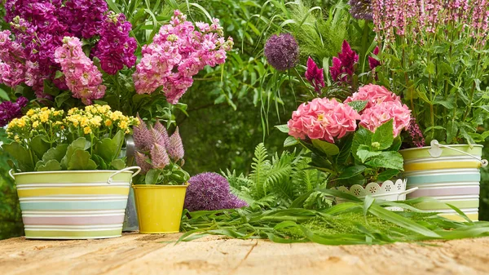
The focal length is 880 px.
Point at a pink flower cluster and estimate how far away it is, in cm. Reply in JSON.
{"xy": [179, 56], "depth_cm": 193.3}
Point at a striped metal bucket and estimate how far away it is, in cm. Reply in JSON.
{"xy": [74, 202], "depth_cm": 181.2}
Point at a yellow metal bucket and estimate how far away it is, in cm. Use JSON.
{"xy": [159, 207], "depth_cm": 191.0}
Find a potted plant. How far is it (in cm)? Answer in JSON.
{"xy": [354, 140], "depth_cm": 187.3}
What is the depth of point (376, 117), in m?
1.888
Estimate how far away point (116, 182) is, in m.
1.847
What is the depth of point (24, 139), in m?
1.870
